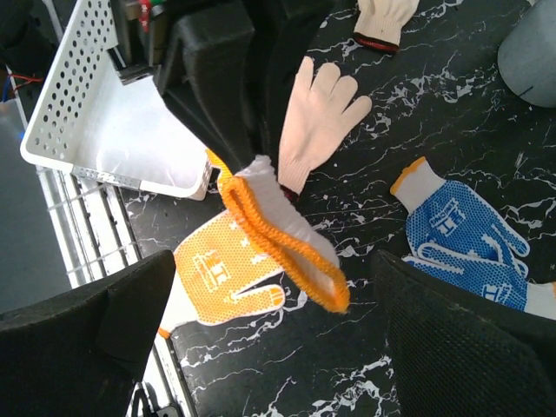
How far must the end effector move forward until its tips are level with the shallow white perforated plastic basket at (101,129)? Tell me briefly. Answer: 0.31 metres along the approach axis.
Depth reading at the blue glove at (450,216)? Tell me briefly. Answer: Roughly 0.47 metres from the viewpoint.
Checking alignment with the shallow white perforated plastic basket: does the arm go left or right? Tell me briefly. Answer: Left, that's it.
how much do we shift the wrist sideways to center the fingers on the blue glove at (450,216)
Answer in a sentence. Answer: I'd say 0.24 metres right.
